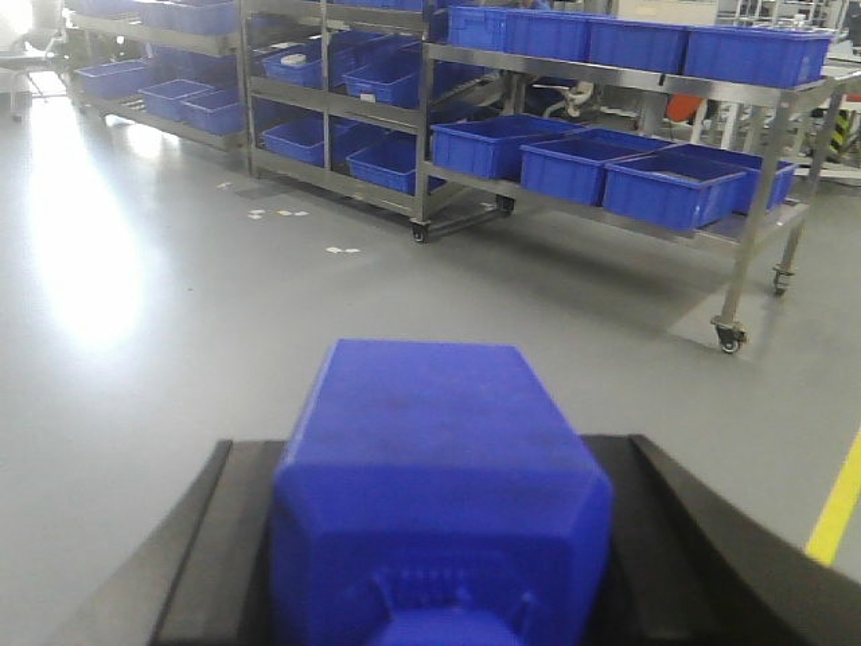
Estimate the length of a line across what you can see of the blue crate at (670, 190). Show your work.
Physical size ≈ 46.6 cm
Endpoints: (607, 176), (733, 204)
Apparent size = √((733 - 607)² + (204 - 176)²) = 129 px
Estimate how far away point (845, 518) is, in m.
1.550
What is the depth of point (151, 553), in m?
0.083
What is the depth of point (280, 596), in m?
0.081
